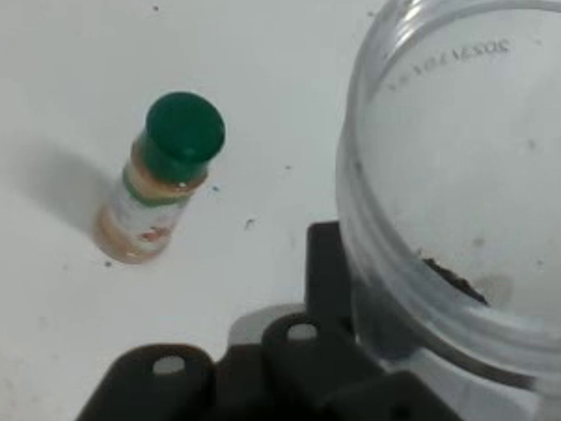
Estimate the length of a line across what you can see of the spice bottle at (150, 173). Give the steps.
Physical size ≈ 3.2 cm
Edges: (127, 162), (190, 194)
Apparent size = √((190 - 127)² + (194 - 162)²) = 71 px
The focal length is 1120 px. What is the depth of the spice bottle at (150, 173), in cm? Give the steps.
Distance = focal length × physical size / apparent size = 1120 × 3.2 / 71 = 50.5 cm
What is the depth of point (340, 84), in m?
0.696
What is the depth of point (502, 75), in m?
0.189
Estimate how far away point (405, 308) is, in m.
0.161
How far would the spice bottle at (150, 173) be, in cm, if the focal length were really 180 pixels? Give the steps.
Distance = focal length × physical size / apparent size = 180 × 3.2 / 71 = 8.1 cm
